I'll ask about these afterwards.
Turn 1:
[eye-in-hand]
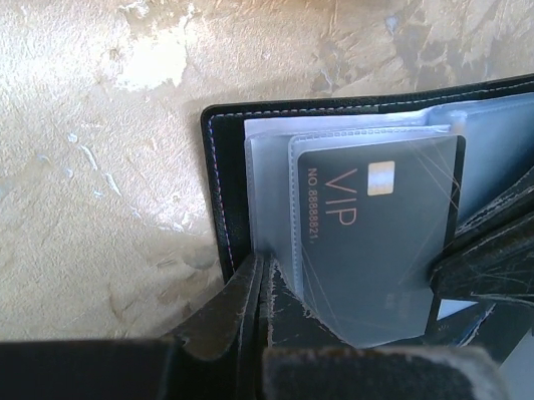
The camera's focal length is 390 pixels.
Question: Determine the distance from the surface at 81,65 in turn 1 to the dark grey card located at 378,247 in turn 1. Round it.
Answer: 11 cm

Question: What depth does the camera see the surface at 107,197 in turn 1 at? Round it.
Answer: 12 cm

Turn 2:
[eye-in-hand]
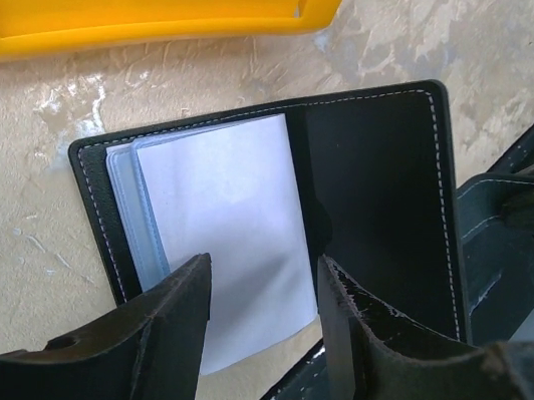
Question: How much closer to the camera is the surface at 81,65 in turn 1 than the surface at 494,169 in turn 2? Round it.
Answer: 13 cm

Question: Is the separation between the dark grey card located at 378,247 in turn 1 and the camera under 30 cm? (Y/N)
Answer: Y

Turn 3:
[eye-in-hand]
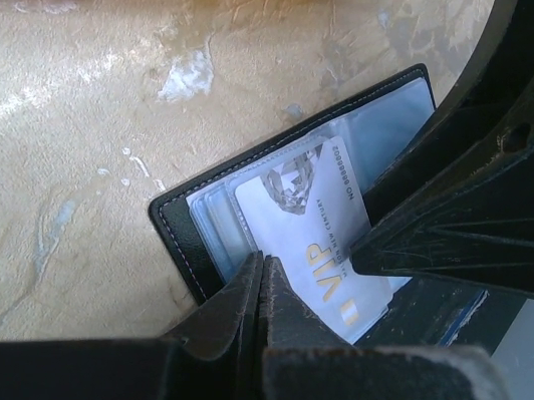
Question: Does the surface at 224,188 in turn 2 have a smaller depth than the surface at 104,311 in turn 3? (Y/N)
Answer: N

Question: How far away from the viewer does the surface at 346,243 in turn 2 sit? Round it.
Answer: 16 cm

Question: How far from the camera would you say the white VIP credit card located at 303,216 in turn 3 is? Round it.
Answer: 16 cm

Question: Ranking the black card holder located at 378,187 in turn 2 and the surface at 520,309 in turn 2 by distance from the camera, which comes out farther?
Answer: the surface at 520,309 in turn 2

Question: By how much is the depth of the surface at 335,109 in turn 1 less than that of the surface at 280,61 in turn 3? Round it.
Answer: 3 cm

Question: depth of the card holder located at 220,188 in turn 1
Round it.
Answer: 13 cm

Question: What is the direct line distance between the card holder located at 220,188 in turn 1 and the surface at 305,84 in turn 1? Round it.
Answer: 6 cm

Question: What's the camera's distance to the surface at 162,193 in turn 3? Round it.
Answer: 14 cm

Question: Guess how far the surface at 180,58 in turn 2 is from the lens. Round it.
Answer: 15 cm

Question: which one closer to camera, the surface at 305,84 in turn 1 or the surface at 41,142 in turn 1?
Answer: the surface at 41,142 in turn 1

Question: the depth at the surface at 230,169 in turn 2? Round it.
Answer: 15 cm

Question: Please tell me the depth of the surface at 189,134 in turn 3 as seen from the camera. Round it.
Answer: 14 cm

